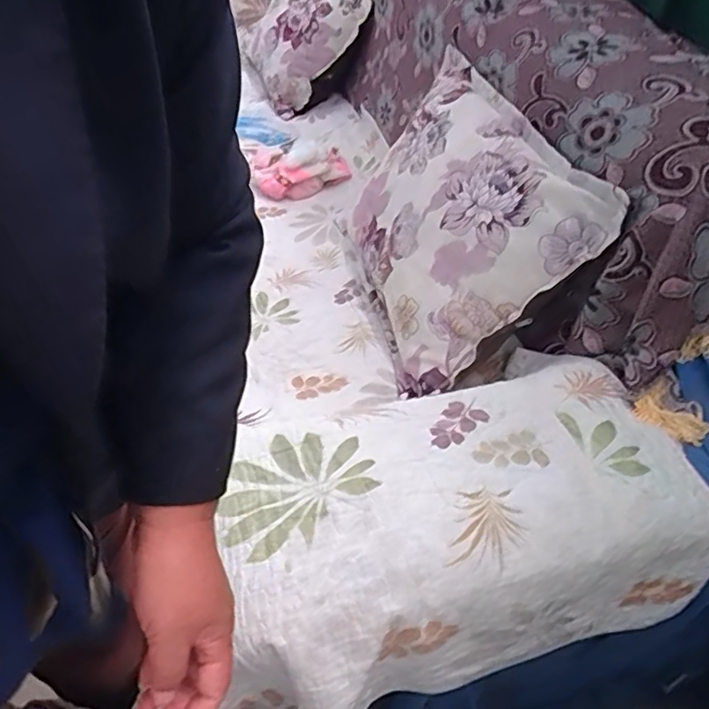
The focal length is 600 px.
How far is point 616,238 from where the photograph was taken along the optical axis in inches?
33.47

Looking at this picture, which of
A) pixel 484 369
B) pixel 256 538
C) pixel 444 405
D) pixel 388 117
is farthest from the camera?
pixel 388 117

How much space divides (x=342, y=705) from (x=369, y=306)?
0.779 meters

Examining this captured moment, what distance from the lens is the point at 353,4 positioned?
178.1cm

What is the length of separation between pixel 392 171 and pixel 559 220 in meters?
0.427

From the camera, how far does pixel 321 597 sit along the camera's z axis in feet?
2.009

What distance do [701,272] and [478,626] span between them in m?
0.494

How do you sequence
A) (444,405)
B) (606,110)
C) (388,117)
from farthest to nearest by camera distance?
(388,117)
(606,110)
(444,405)

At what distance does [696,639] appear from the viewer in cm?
90.5

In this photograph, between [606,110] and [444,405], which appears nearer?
[444,405]

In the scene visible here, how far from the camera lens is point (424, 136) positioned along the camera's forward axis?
1.144 m

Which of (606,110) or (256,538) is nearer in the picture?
(256,538)

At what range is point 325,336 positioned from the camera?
119.2 cm

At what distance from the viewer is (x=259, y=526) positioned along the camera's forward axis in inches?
26.37

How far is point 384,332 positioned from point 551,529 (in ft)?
1.881

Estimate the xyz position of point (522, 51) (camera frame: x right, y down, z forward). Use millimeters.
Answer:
(309, -556, 1103)

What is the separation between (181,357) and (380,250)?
0.842m

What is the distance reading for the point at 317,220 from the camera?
5.087ft

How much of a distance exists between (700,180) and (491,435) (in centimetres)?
41.1

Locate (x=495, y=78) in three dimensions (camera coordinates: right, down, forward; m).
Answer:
(0.268, -0.523, 1.140)

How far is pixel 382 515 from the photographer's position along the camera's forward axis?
0.666 meters

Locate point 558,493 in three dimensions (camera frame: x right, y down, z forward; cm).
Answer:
(23.7, 16.2, 70.2)

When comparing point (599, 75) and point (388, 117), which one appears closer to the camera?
point (599, 75)
